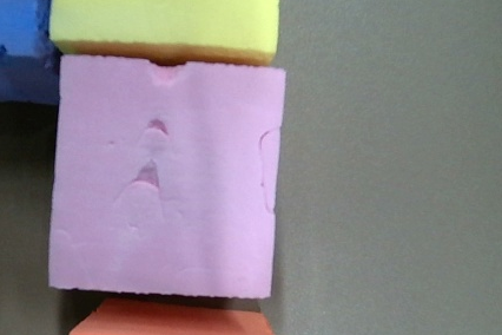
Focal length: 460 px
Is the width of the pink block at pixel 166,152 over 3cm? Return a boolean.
true
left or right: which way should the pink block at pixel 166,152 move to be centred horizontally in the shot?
right
